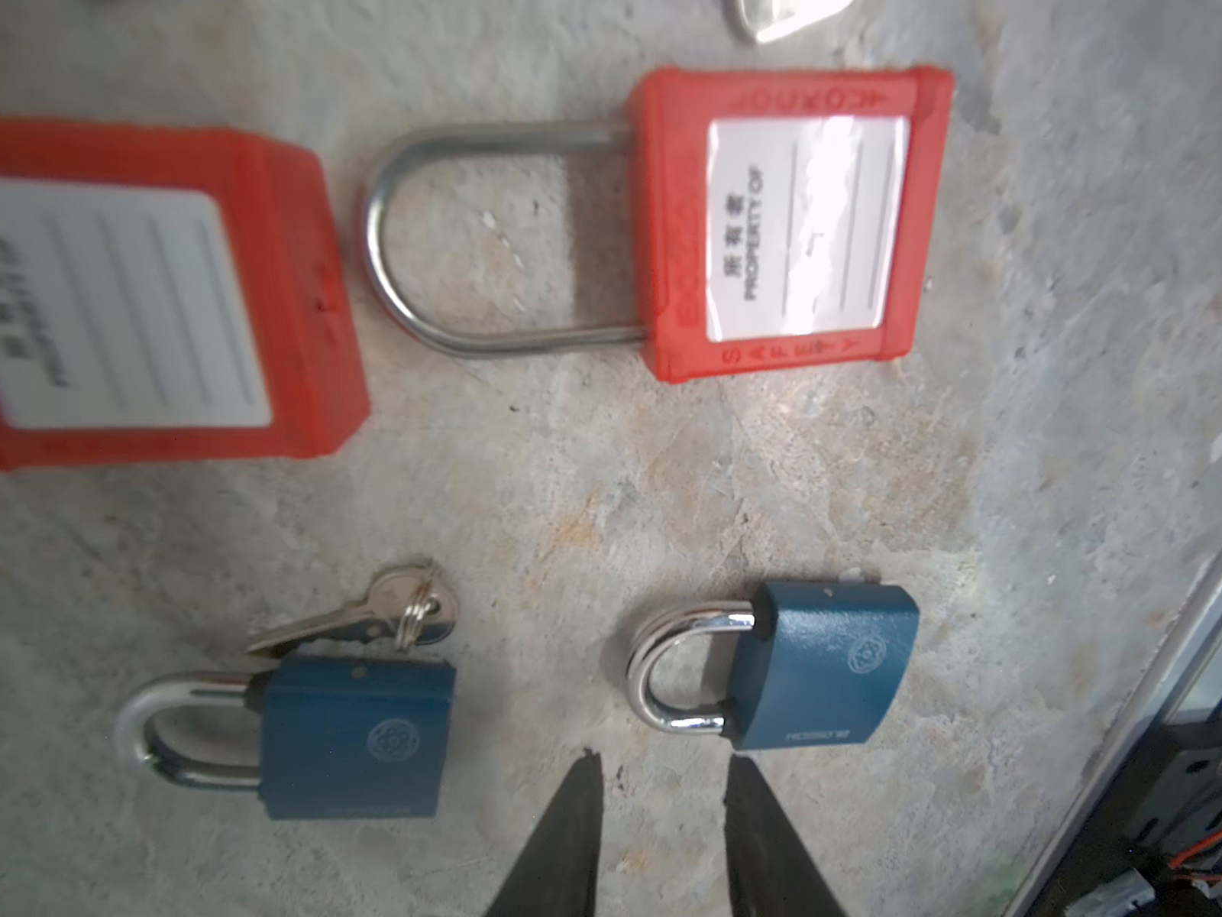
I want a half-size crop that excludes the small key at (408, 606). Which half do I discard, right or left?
left
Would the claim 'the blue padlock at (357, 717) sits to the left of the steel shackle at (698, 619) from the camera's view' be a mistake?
no
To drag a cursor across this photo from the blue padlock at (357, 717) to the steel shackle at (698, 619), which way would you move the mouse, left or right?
right
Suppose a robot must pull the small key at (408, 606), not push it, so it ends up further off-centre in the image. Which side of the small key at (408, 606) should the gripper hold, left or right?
left
